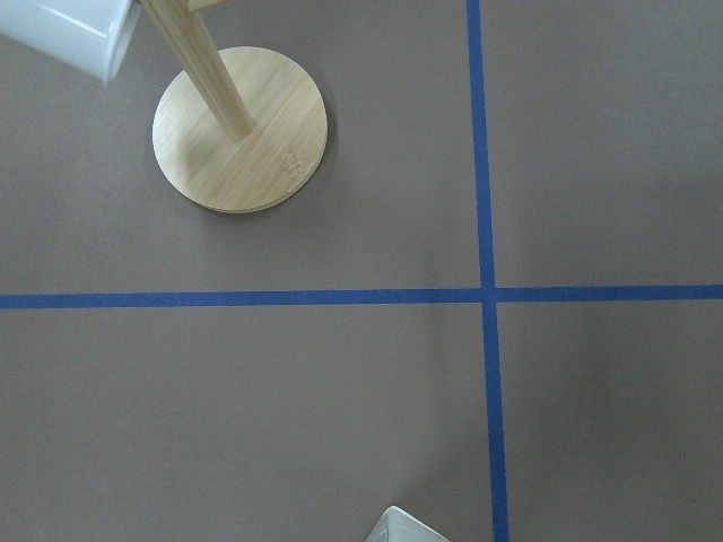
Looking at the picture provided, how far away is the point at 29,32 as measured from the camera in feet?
0.836

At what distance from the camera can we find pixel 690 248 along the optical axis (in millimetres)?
365

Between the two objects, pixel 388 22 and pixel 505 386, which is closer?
pixel 505 386

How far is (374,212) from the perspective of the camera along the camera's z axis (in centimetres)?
37.9

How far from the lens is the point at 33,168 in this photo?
0.395 meters

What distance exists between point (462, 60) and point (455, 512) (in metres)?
0.321

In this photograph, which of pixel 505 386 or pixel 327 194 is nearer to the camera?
pixel 505 386

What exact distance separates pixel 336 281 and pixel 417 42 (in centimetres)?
19.5

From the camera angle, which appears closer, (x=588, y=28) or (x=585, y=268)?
(x=585, y=268)

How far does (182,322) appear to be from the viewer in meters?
0.370

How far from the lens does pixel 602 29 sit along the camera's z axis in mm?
397

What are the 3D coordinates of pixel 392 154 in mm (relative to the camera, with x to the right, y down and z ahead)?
(22, -88, 386)

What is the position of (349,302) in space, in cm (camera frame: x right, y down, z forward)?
(-0.9, 2.0, 36.8)

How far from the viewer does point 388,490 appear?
34.5 cm

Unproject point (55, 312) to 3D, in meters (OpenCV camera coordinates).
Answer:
(-0.219, 0.027, 0.375)

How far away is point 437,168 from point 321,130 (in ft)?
0.291

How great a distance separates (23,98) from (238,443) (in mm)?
313

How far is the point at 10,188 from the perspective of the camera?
1.290ft

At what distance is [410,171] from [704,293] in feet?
0.720

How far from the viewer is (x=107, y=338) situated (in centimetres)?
37.0

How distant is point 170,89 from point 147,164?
0.058m
